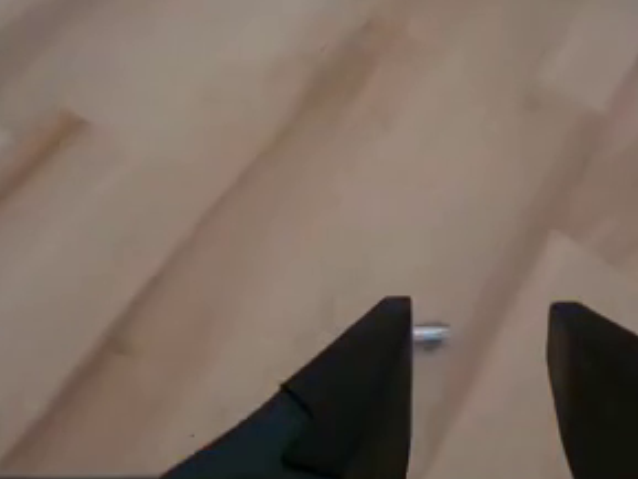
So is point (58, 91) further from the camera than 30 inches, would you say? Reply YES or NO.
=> NO
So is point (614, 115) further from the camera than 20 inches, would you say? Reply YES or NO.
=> NO
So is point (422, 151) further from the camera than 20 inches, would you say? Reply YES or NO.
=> NO
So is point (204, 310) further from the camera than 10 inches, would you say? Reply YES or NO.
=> YES
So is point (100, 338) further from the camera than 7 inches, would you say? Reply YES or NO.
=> YES
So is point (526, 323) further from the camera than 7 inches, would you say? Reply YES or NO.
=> YES
